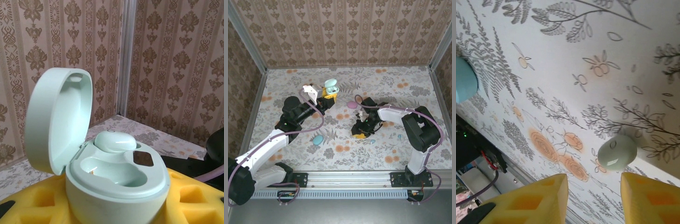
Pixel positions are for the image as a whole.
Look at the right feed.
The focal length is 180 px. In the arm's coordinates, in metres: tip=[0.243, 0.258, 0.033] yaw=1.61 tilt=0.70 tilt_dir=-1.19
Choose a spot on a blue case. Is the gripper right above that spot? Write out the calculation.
Blue case: at (458, 78)
Spot straight below the gripper: (603, 170)
Error right in the picture: about -0.172 m
Error up in the picture: about 0.005 m
Picture right, in the arm's axes = (cos(yaw), sin(yaw)) = (cos(1.61), sin(1.61)) = (-0.039, 0.999)
Picture up, in the arm's axes = (-sin(yaw), cos(yaw)) = (-0.999, -0.039)
Move = error right * picture right + error up * picture up = -0.172 * (-0.039, 0.999) + 0.005 * (-0.999, -0.039) = (0.002, -0.172) m
Target = tip + move = (0.243, 0.258) + (0.002, -0.172) = (0.245, 0.086) m
Distance to move = sqrt(0.002^2 + (-0.172)^2) = 0.172 m
Lined up (within 0.02 m)? 0.172 >= 0.02, so no
